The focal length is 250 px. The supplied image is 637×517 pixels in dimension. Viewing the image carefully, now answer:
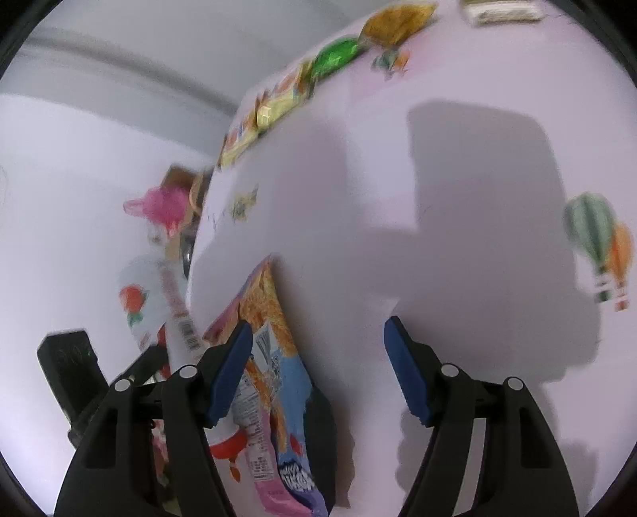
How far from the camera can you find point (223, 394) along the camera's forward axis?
0.246 ft

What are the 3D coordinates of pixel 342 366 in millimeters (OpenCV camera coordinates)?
(15, 58, 131)

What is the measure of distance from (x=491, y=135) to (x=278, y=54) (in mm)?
904

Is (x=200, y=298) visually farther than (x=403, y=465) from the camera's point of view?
Yes

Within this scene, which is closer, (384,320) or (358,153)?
(384,320)

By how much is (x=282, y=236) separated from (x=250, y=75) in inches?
36.39

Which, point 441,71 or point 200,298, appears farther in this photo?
point 200,298

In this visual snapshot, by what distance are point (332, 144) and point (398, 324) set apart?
14.5 centimetres

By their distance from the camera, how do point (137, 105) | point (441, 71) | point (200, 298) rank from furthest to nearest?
1. point (137, 105)
2. point (200, 298)
3. point (441, 71)

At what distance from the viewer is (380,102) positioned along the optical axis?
0.150m

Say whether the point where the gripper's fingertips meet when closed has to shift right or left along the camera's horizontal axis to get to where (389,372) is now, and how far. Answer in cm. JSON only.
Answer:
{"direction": "right", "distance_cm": 3.6}

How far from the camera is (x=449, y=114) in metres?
0.111

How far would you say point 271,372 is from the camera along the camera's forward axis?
0.541 ft

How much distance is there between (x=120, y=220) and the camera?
3.709 ft

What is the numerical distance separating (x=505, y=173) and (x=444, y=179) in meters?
0.033

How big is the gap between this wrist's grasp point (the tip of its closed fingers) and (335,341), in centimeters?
1.6

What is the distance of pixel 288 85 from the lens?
216 mm

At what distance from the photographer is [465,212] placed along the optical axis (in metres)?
0.100

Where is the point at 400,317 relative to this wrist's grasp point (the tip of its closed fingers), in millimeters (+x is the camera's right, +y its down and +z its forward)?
(40, -10, -15)

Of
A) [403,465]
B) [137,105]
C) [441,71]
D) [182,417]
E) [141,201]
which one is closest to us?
[182,417]

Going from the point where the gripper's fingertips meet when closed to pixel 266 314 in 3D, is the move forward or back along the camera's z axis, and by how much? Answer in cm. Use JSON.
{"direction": "forward", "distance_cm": 4.8}

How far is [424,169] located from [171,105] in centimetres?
121.0

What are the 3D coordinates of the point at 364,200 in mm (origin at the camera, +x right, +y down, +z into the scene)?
(29, -39, 145)

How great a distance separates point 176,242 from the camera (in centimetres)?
109.0

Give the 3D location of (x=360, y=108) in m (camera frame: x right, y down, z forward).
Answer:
(0.035, -0.122, 0.164)

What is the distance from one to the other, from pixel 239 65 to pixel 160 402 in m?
1.038

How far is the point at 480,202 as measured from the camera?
95 millimetres
